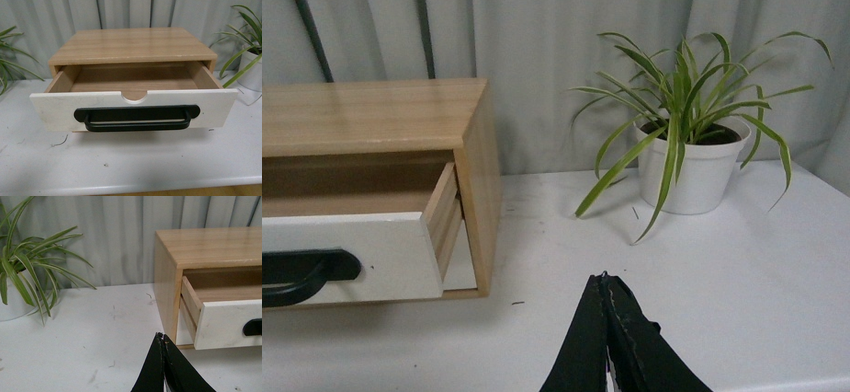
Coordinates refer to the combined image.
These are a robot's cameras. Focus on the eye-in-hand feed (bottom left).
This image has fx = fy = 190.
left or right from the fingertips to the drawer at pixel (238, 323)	right
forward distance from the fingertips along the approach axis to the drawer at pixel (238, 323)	127 millimeters
